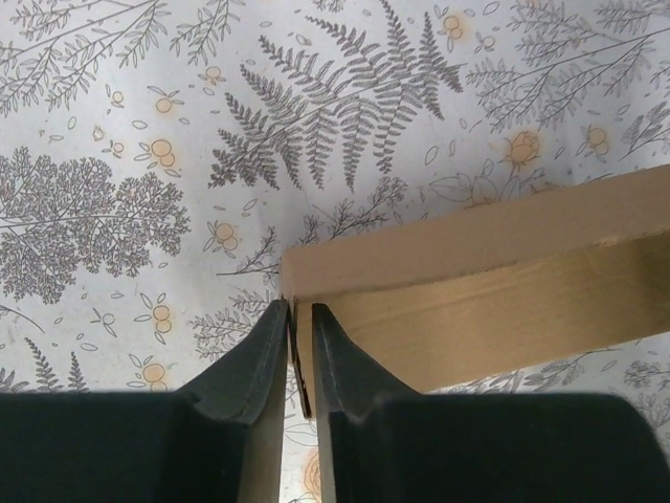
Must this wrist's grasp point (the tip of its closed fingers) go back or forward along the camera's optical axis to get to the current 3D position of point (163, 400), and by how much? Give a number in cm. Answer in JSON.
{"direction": "back", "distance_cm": 11.5}

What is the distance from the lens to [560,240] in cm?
15.7

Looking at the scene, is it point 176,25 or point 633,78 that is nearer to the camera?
point 176,25

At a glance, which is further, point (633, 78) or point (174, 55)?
point (633, 78)

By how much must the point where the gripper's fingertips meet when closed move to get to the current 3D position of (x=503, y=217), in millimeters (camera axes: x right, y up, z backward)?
(74, 33, -25)

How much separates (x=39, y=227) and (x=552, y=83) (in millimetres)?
311

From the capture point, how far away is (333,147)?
0.860ft

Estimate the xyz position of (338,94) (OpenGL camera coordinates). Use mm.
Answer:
(2, 90, -260)

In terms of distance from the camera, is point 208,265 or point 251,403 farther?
point 208,265

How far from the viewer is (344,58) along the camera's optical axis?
0.851ft

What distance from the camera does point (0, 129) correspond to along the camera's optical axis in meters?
0.24

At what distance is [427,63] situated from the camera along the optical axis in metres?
0.26

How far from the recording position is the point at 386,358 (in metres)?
0.18

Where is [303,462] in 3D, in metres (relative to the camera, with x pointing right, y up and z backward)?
(-0.020, -0.130, -0.274)

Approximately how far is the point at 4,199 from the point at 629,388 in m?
0.39

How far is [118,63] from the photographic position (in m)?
0.25

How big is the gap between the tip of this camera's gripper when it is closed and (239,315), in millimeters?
126

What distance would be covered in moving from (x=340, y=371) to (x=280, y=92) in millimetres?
206

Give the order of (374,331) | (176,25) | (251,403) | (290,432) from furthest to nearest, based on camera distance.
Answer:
(290,432)
(176,25)
(374,331)
(251,403)

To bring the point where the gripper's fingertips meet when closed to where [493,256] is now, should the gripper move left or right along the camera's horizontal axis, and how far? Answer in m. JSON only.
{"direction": "right", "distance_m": 0.064}

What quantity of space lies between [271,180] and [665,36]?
0.25 metres

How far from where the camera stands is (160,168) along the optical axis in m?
0.25

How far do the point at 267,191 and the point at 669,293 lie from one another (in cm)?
19.5

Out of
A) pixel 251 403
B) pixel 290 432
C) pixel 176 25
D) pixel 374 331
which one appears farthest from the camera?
pixel 290 432

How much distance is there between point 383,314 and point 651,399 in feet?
0.73

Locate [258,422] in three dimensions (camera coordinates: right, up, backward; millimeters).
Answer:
(-11, -25, -66)

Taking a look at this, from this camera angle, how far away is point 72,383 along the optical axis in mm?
258
